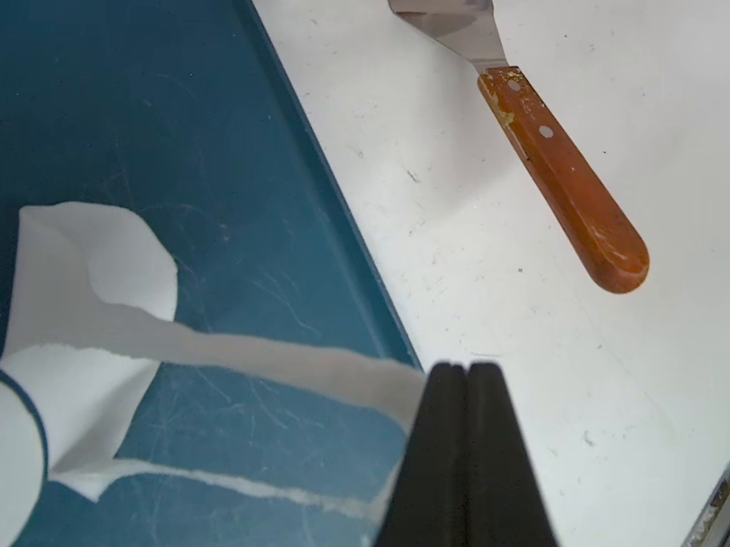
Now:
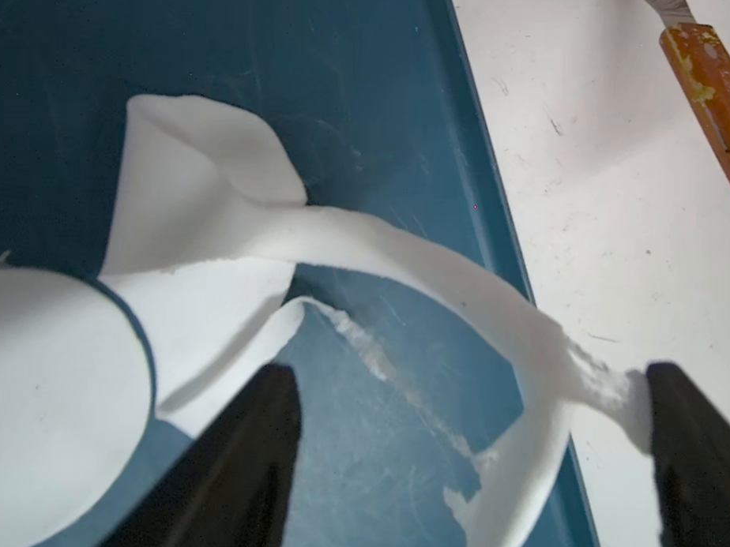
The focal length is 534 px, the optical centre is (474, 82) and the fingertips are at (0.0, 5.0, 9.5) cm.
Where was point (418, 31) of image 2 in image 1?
[270, 119]
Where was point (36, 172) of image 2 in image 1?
out of view
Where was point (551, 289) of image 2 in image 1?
[427, 317]
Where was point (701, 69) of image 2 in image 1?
[504, 100]
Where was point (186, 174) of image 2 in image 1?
[63, 268]
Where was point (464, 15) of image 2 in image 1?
[312, 99]
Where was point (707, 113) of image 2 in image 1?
[512, 133]
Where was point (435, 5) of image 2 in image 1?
[282, 96]
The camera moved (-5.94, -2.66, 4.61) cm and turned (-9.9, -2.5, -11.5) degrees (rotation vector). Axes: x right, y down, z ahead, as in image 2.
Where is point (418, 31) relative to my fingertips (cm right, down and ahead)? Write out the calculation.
Match in image 1: (270, 119)
Lens distortion: small
With the camera's turn undone = (270, 119) rotated by (9.9, 2.5, 11.5) degrees = (300, -12)
Disparity in x = 300 − 418 = -118 px
Pixels from centre = 300 − 474 = -174 px
Depth = (focal length × move right − pixels from centre × move ahead) / disparity = (534 × (-5.94) − (-174) × 4.61) / (-118) = (-3171.96 − (-802.14)) / (-118) = -2369.82 / (-118) = 20.1 cm
Right of the camera = (x − centre x) × depth / focal length = (418 − 474) × 20.1 / 534 = -2.1 cm
Down from the camera = (y − centre y) × depth / focal length = (31 − 82) × 20.1 / 534 = -1.9 cm
Offset = (right, down, depth) − fingertips = (-2.1, -1.9, 20.1) − (0.0, 5.0, 9.5) = (-2.1, -6.9, 10.6) cm
Would closing now pinch that exact spot? no
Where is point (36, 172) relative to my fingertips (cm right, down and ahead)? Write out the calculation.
Match in image 1: out of view, so can't triangulate
Estimated depth ≈ 14.2 cm
Right of the camera = (x − centre x) × depth / focal length = (36 − 474) × 14.2 / 534 = -11.6 cm
Down from the camera = (y − centre y) × depth / focal length = (172 − 82) × 14.2 / 534 = 2.4 cm
Offset = (right, down, depth) − fingertips = (-11.6, 2.4, 14.2) − (0.0, 5.0, 9.5) = (-11.6, -2.6, 4.7) cm
Would closing now pinch that exact spot? no
